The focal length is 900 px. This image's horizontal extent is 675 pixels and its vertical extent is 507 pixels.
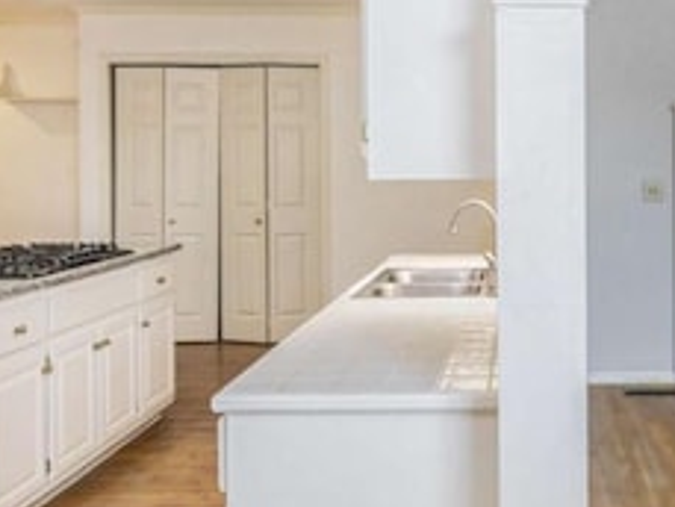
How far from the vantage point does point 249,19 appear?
6533mm

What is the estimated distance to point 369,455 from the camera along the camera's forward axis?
77.5 inches

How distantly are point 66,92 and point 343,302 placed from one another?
16.0 ft

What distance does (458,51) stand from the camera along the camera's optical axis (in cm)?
189

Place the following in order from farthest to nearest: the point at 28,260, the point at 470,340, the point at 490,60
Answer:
the point at 28,260, the point at 470,340, the point at 490,60

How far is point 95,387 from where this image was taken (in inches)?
166

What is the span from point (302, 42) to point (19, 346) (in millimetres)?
3465

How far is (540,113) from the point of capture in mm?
1522

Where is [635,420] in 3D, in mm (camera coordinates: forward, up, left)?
(4299, -822, -1454)

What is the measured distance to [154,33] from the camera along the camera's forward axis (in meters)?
6.67

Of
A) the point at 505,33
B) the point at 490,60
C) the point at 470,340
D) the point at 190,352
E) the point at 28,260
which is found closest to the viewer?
the point at 505,33

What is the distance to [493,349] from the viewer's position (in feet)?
7.37

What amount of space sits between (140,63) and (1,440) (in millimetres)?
3777

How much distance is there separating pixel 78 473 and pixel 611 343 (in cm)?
265

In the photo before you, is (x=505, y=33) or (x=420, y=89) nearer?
(x=505, y=33)

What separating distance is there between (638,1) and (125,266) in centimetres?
292

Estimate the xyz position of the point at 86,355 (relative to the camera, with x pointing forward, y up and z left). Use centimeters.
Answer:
(415, -40, 99)

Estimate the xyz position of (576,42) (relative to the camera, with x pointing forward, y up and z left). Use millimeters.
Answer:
(1504, 369, -415)

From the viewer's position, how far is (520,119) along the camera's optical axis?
1530mm

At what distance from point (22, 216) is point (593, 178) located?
15.4 ft

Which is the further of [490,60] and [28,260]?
[28,260]

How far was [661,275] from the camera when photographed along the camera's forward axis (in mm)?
4785

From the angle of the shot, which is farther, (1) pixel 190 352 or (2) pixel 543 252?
(1) pixel 190 352
